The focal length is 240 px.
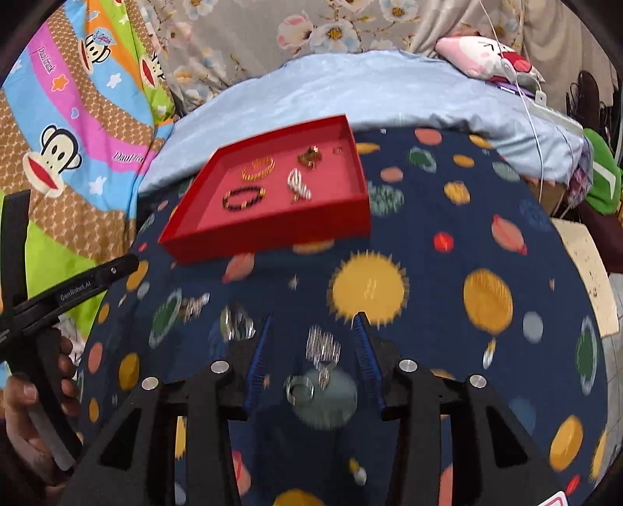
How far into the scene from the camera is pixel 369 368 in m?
0.077

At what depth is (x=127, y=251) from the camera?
0.368m

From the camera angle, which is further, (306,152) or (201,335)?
(306,152)

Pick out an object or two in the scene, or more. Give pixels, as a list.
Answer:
- small silver ring (300, 390)

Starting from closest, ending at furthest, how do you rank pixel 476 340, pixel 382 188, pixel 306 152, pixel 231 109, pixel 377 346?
pixel 377 346
pixel 476 340
pixel 382 188
pixel 306 152
pixel 231 109

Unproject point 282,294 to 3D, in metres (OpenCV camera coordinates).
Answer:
(-0.028, 0.030, 0.220)

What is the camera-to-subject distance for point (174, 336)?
0.219m

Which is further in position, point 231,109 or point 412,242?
point 231,109

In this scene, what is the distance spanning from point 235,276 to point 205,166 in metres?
0.223

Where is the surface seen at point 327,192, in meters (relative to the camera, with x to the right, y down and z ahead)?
(0.018, -0.087, 0.293)

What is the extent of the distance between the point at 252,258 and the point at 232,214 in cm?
9.9

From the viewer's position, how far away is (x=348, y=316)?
0.191m

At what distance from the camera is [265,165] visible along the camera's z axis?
382mm

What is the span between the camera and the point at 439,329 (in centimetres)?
16.3

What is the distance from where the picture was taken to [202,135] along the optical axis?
0.520 meters

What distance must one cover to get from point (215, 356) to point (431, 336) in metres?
0.185

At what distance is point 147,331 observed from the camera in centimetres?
23.3

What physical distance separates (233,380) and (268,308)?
14.4 centimetres
